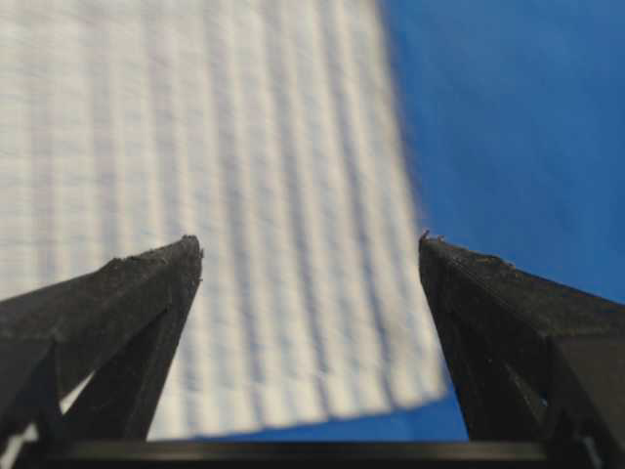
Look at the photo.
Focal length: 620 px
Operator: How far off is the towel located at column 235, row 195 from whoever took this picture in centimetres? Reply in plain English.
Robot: From the viewpoint of this photo, the towel located at column 235, row 195 is 26.6 cm away.
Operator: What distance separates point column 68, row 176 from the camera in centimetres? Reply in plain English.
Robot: The estimated depth of point column 68, row 176 from the camera is 25.8 cm.
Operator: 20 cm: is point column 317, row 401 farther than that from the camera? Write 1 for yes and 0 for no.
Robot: 1
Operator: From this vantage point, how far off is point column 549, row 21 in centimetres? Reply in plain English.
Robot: The distance from the camera to point column 549, row 21 is 29.9 cm.
